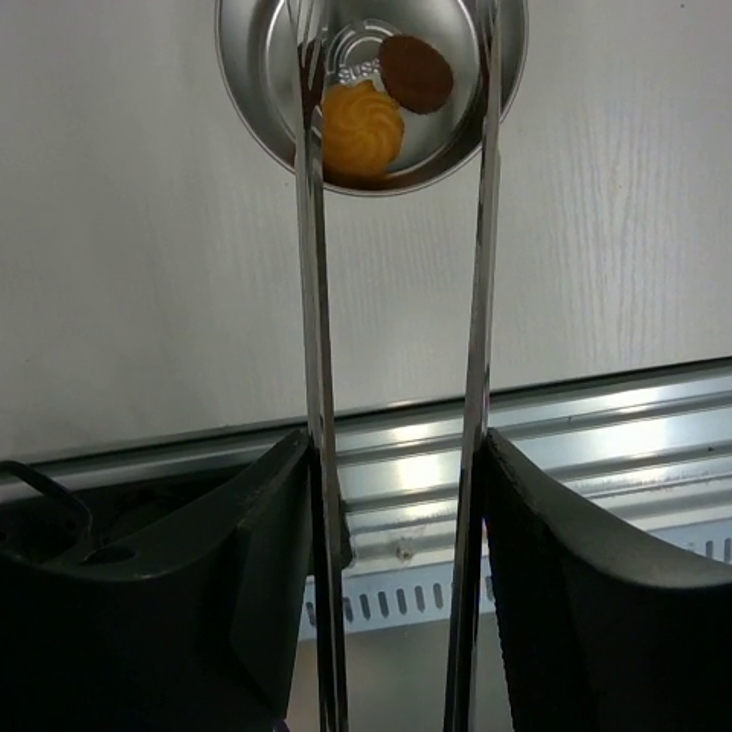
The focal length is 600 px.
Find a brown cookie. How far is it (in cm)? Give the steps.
Pixel: (417, 72)
Edge pixels: (383, 43), (443, 103)
Span in the image = sqrt((443 - 383)^2 + (103 - 43)^2) = 85 px
Actual span ≈ 3.6 cm
Depth = focal length * actual span / span in the image = 600 * 3.6 / 85 = 25.4 cm
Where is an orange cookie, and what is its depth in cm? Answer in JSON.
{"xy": [360, 130], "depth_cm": 26.5}
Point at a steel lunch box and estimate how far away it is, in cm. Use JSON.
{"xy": [253, 77], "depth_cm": 26.9}
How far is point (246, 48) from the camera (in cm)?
27.1
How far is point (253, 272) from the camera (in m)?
0.301
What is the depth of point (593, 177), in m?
0.294
